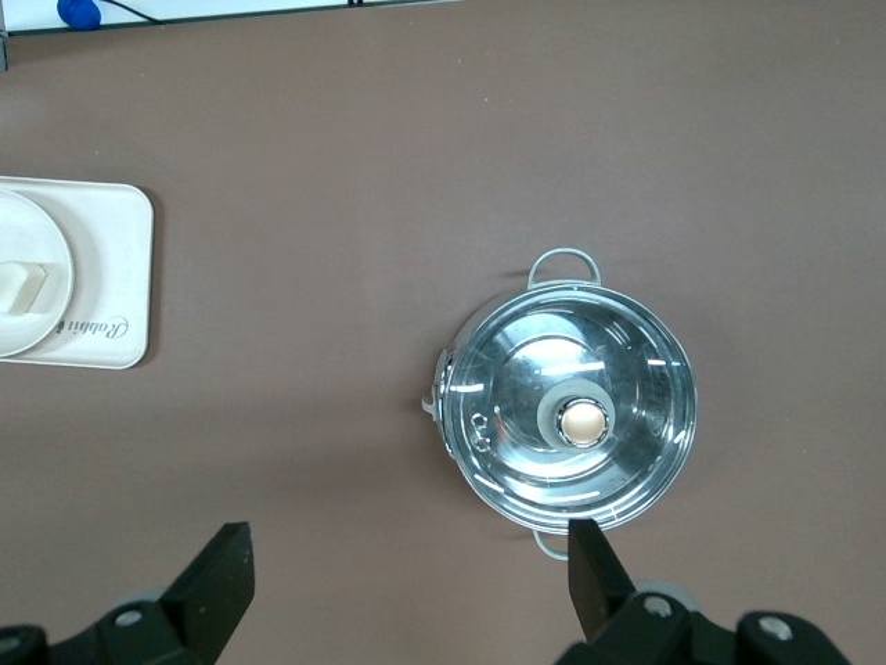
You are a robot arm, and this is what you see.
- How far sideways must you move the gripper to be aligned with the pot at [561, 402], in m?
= 0.114 to the right
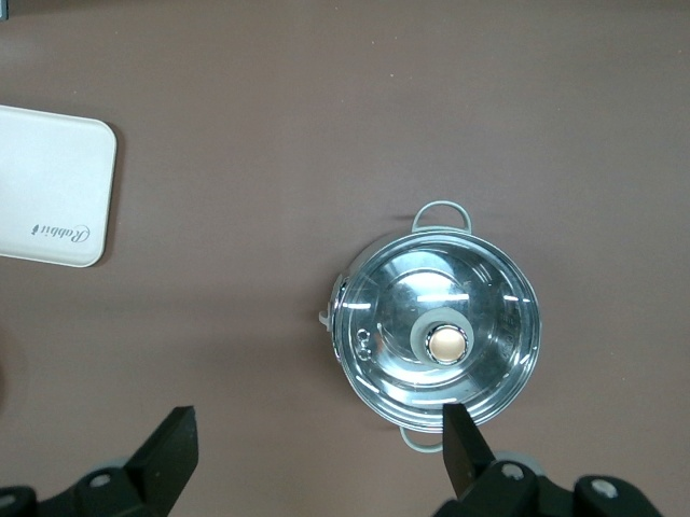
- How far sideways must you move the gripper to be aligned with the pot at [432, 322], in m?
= 0.106 to the right
